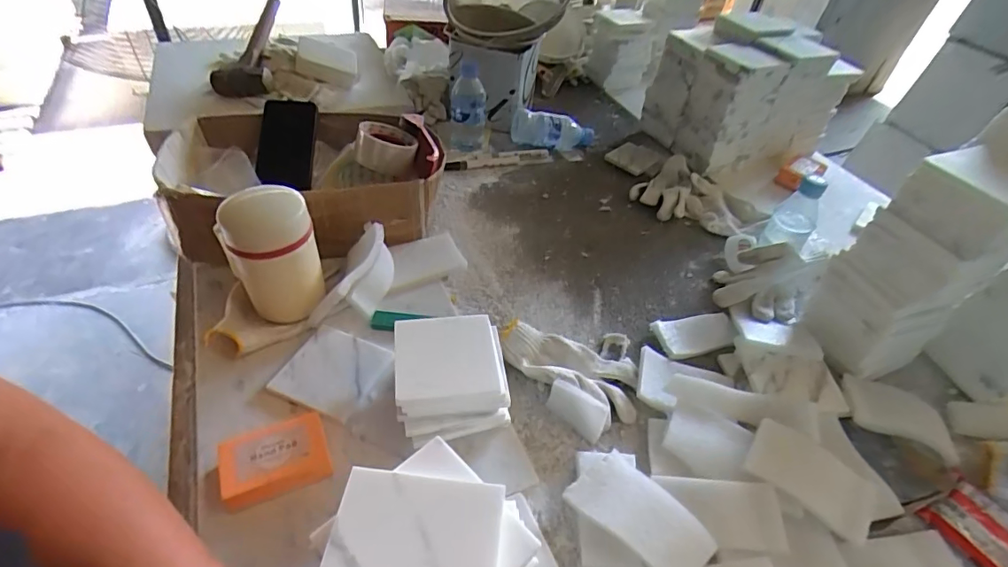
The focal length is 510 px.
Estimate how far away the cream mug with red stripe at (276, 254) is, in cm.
61.2
